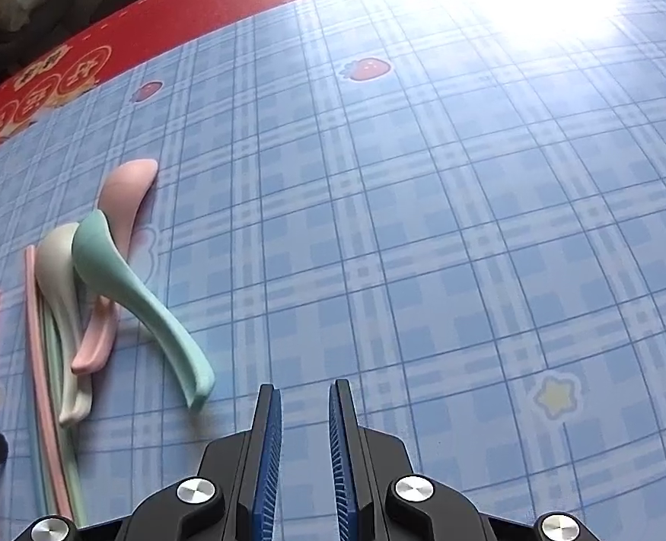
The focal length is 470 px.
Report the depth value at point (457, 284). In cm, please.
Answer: ~18 centimetres.
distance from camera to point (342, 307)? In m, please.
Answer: ~0.19 metres.
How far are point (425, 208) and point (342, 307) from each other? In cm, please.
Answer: ~6 centimetres.
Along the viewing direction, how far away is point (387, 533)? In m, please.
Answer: ~0.07 metres.
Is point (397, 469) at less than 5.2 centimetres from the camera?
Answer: Nope.
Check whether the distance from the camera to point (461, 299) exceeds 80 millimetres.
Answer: Yep.
